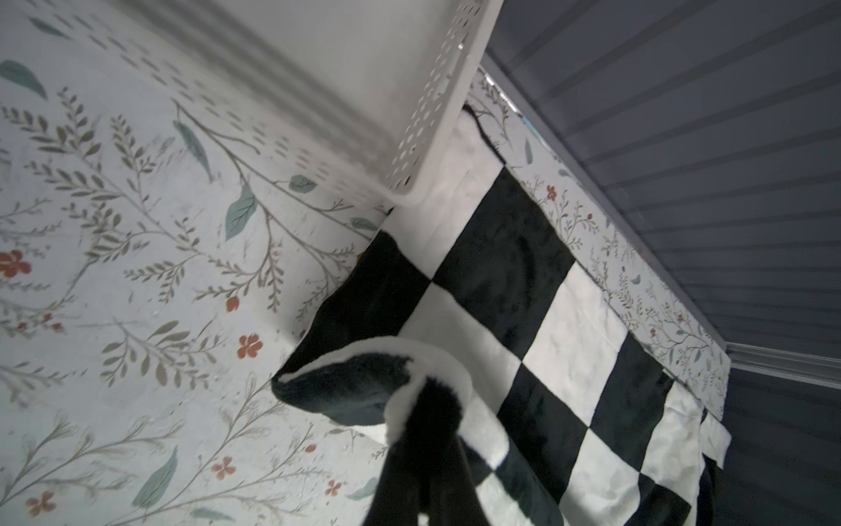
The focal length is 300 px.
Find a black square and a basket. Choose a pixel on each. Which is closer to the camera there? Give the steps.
Black square: at (503, 269), depth ≈ 32.1 cm
Basket: at (357, 72), depth ≈ 25.4 cm
Comparison: 25.4 < 32.1
Closer: basket
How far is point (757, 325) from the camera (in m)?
0.541
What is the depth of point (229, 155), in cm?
21.1
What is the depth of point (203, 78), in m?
0.146
